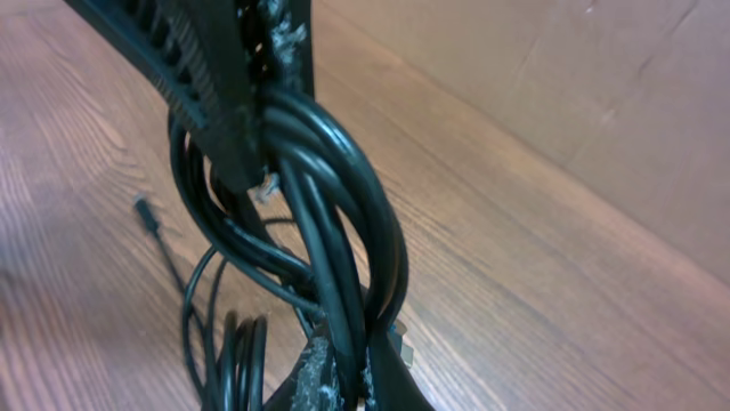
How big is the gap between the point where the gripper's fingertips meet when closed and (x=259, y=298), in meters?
0.35

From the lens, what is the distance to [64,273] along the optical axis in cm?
40.2

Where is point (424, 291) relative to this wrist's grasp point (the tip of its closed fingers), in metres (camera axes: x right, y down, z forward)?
(0.076, 0.071, 0.349)

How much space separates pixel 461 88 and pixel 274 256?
0.67 meters

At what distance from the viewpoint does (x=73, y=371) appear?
345 millimetres

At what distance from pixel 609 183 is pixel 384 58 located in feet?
1.56

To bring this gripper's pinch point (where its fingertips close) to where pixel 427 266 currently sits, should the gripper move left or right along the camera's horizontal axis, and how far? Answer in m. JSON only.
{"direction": "right", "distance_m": 0.082}

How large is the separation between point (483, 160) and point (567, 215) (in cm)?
15.1

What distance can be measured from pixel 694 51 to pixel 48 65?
94.4 centimetres

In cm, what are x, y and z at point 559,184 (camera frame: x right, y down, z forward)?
(31.9, -3.1, 59.5)

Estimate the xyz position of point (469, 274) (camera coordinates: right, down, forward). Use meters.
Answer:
(0.136, 0.089, 0.467)

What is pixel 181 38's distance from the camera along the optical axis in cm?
6.5

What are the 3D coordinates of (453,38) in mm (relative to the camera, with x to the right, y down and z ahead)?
(167, -301, 672)

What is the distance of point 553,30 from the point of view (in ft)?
1.77

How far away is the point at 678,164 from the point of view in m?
0.49

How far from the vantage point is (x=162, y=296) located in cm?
40.0

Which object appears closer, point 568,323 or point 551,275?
point 568,323

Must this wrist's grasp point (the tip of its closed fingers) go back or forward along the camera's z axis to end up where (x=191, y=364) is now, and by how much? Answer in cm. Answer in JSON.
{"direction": "forward", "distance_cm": 26.6}

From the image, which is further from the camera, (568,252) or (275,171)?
(568,252)

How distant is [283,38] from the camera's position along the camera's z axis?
7.1 cm

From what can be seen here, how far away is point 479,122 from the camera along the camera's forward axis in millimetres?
672

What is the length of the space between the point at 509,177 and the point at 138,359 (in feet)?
1.79

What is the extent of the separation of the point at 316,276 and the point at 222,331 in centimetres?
35.3

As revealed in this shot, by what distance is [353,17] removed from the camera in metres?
0.84

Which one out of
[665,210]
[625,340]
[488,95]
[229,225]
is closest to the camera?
[229,225]

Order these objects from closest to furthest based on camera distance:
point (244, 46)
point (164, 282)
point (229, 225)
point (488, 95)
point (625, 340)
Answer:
point (244, 46), point (229, 225), point (164, 282), point (625, 340), point (488, 95)

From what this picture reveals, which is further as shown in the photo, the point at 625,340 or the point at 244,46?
the point at 625,340
